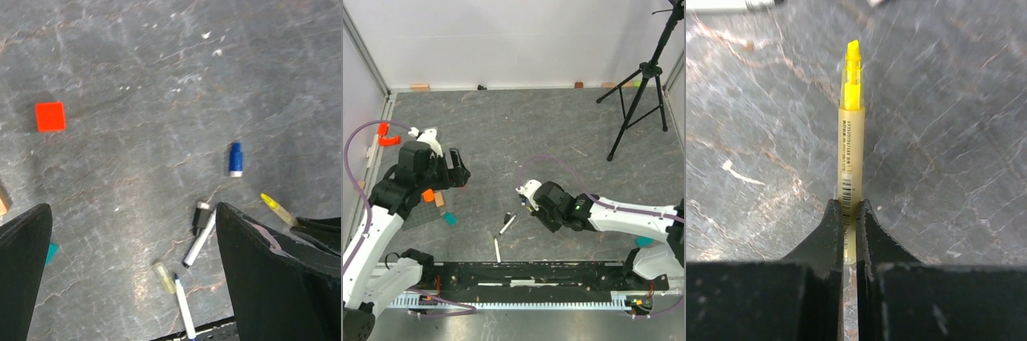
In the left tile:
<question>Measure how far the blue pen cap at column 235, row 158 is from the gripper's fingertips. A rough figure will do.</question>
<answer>10 inches</answer>
